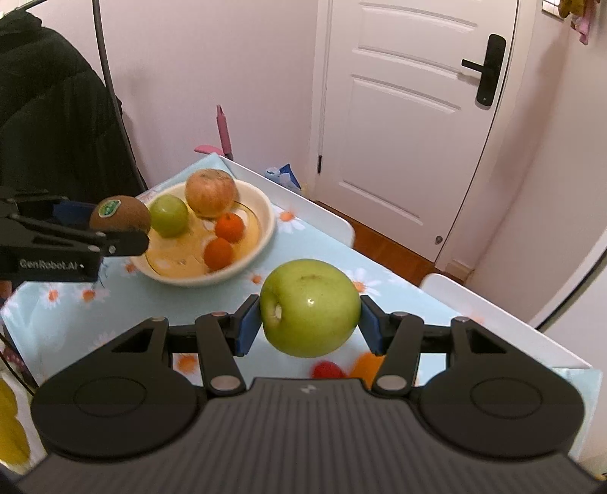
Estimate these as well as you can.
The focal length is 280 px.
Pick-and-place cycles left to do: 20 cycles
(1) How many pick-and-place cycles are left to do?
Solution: There are 20 cycles left to do.
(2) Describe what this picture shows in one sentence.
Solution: A black gripper holds a green apple above a table with a light blue daisy-patterned cloth, while another arm at the left holds a kiwi near a plate of fruit in a room with a white door.
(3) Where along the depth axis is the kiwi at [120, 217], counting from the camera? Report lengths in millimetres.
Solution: about 176 mm
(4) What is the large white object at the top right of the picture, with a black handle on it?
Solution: It is a door.
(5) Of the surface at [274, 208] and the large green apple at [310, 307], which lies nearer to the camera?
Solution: the large green apple at [310, 307]
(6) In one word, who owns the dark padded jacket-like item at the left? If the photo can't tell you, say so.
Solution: Unknown
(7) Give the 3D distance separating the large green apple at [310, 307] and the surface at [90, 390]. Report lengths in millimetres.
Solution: about 88 mm
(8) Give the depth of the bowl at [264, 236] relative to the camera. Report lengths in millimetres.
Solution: about 340 mm
